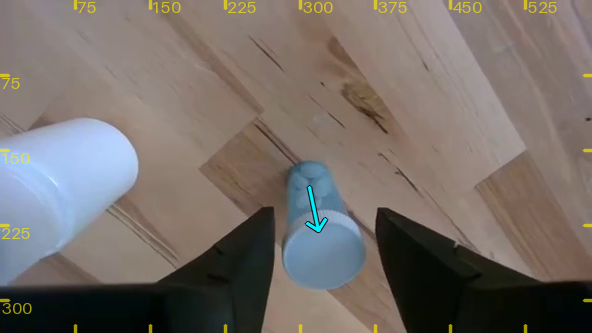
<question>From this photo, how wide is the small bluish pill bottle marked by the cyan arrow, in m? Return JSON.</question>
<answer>{"estimate_m": 0.022}</answer>
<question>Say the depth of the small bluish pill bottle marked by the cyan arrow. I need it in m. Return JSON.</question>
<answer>{"estimate_m": 0.092}</answer>
